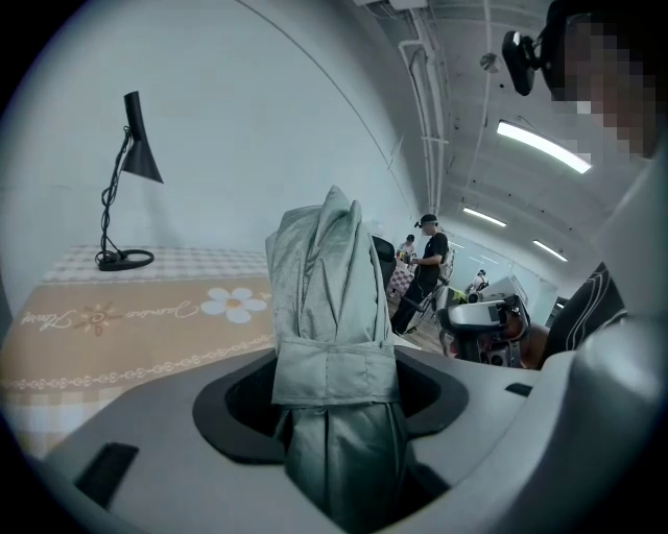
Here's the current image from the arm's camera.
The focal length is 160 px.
Operator: camera to pixel (334, 129) distance pls
Roughly is fine. Say it as you would aloud.
Robot: one hundred four centimetres
Operator: Which is further into the scene, pixel (414, 181) or pixel (186, 273)?
Robot: pixel (414, 181)
Operator: how far is it pixel (431, 202) to pixel (352, 194)
Roughly is fine. Say it as you would aloud.
Robot: three hundred thirty-six centimetres
Operator: Pixel (431, 202) vs pixel (252, 213), which is nearer the lens?
Robot: pixel (252, 213)
Operator: What is the direct line distance between pixel (186, 273) and pixel (252, 213)? Roughly is fine. Say it as you would aloud.
Robot: fifty-eight centimetres
Operator: What is the distance between the camera and pixel (409, 190)? Roughly is fine. Say it as you would aloud.
Robot: two hundred eighty-four centimetres
